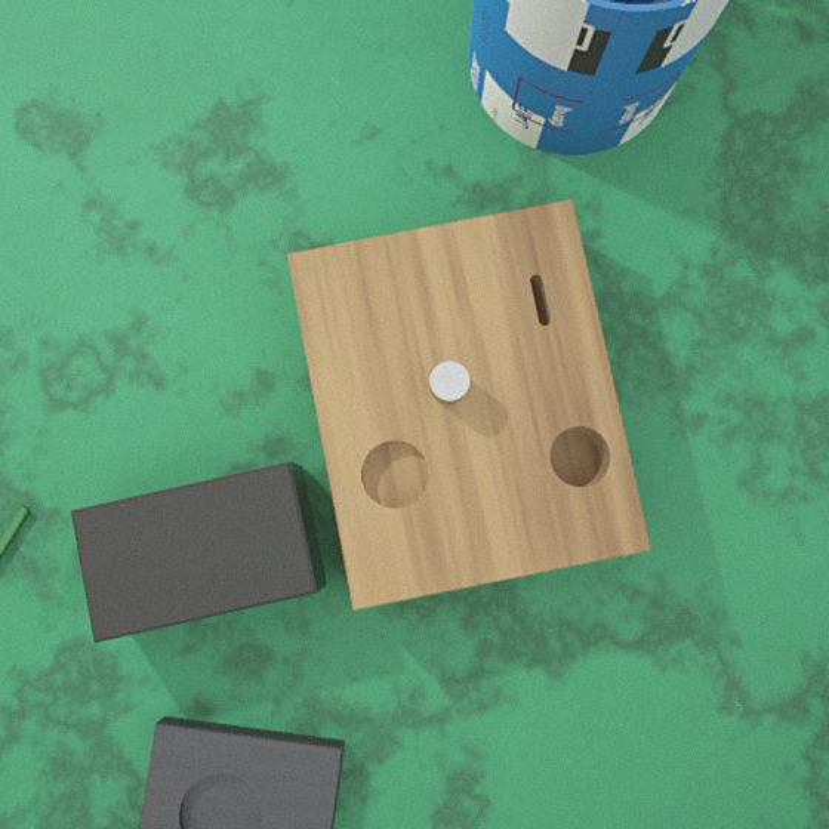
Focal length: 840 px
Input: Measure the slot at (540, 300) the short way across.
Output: 0.2 inches
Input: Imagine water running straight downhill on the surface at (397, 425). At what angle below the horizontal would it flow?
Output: 0 deg
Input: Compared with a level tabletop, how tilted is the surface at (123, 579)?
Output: 0 deg
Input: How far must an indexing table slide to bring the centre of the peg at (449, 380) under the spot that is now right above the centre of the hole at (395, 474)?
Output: 1.6 inches
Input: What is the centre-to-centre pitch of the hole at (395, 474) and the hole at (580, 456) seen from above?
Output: 2.8 inches
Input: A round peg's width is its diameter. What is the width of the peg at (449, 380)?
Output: 0.6 inches
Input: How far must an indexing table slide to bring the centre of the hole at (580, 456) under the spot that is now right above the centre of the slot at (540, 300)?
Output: 2.5 inches
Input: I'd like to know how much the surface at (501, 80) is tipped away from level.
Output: 90 deg
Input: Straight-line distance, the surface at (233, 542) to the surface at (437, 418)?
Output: 3.6 inches
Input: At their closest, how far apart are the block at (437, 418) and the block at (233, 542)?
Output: 0.5 inches
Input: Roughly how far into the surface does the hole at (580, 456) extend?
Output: 0.7 inches
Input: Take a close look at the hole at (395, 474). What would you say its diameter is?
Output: 1.0 inches
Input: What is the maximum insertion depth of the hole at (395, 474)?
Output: 0.3 inches
